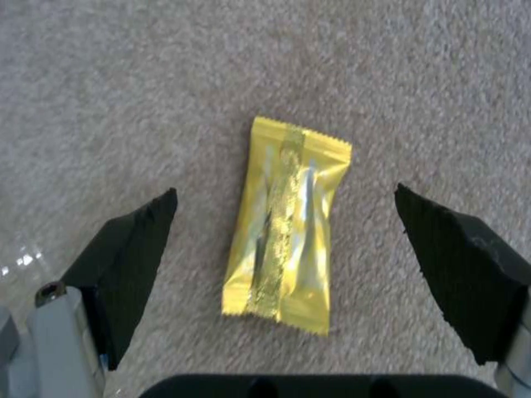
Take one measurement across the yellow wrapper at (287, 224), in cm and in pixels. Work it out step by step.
Actual span ≈ 4.9 cm
Opposite edges: (238, 216), (329, 232)
Apparent span = √((329 - 238)² + (232 - 216)²) = 92 px
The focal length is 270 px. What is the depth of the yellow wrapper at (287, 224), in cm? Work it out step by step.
Distance = focal length × actual span / apparent span = 270 × 4.9 / 92 = 14.4 cm
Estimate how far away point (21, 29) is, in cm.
14.9
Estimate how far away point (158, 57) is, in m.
0.150
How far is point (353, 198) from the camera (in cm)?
15.1
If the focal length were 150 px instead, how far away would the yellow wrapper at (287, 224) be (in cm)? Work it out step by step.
Distance = focal length × actual span / apparent span = 150 × 4.9 / 92 = 8.0 cm
